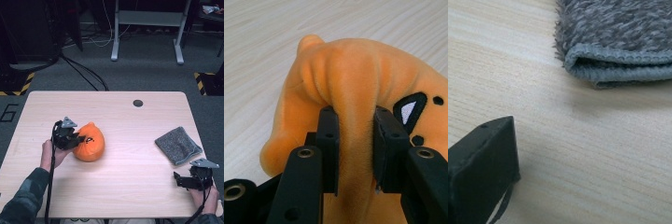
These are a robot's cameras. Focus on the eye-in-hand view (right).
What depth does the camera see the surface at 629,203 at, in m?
0.091
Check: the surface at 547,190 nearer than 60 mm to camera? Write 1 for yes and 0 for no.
0
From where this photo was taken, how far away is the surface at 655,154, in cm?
9.7
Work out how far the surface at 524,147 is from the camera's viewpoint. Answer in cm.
10.9
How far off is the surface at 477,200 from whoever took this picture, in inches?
2.7
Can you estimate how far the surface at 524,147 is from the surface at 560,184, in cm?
2.2
